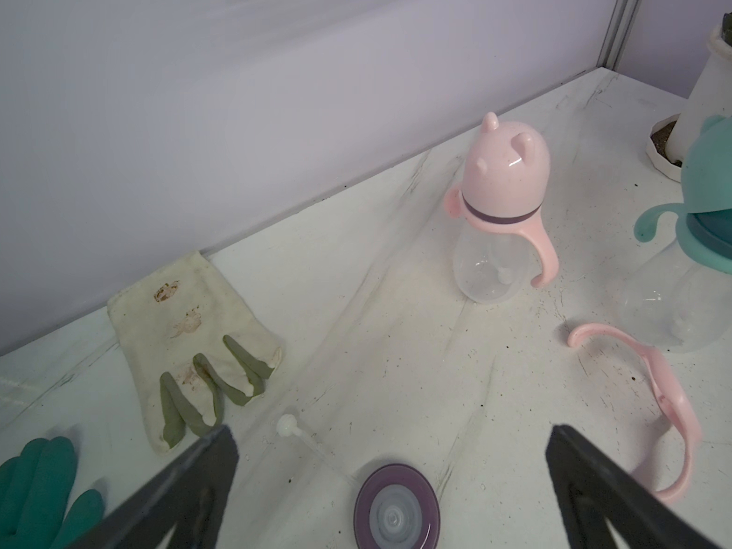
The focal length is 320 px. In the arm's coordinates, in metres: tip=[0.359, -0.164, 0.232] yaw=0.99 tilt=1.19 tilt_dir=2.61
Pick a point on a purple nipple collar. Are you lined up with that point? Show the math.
Purple nipple collar: pixel (397, 508)
Spot straight below the gripper: (431, 514)
Gap right in the image: about -0.025 m
Gap up in the image: about 0.003 m
Image right, in the arm's axes = (cos(yaw), sin(yaw)) = (cos(0.99), sin(0.99)) = (0.549, 0.836)
Image up, in the arm's axes = (-sin(yaw), cos(yaw)) = (-0.836, 0.549)
Move = gap right * image right + gap up * image up = -0.025 * (0.549, 0.836) + 0.003 * (-0.836, 0.549) = (-0.016, -0.019) m
Goal = tip + move = (0.359, -0.164) + (-0.016, -0.019) = (0.343, -0.183) m
Length of the move = sqrt((-0.016)^2 + (-0.019)^2) = 0.025 m
Lined up (within 0.02 m)? 0.025 >= 0.02, so no
